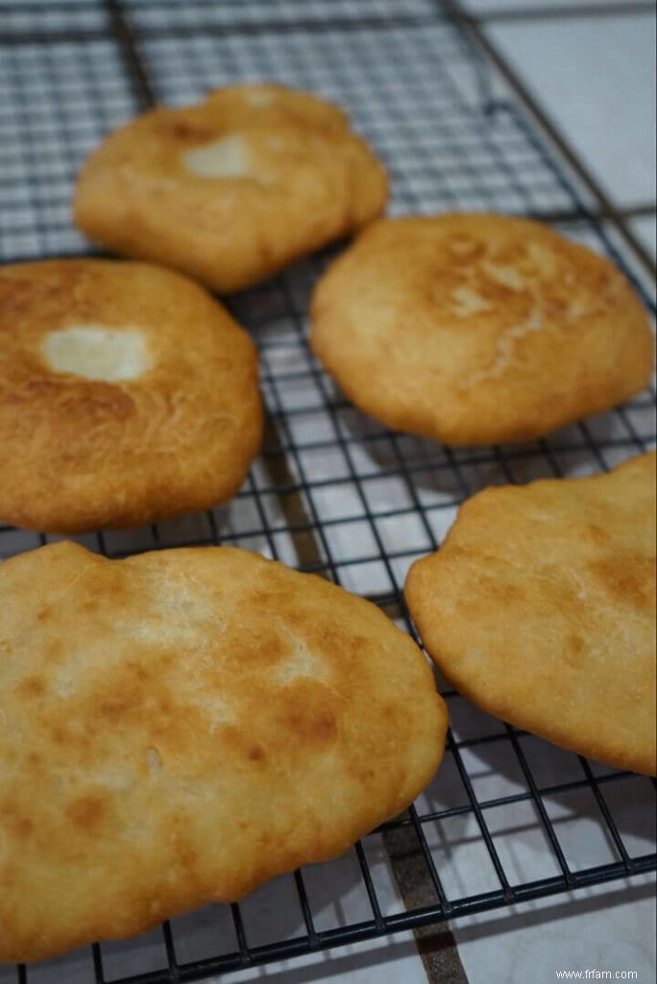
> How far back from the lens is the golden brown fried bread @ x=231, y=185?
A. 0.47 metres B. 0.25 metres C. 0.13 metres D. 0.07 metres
A.
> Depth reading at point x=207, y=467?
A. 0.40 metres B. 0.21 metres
A.
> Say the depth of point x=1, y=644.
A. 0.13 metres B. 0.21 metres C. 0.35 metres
C.
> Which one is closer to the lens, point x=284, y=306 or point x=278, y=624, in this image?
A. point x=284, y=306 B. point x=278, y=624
B.
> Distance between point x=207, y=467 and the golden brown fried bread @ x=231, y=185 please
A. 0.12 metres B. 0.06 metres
A.
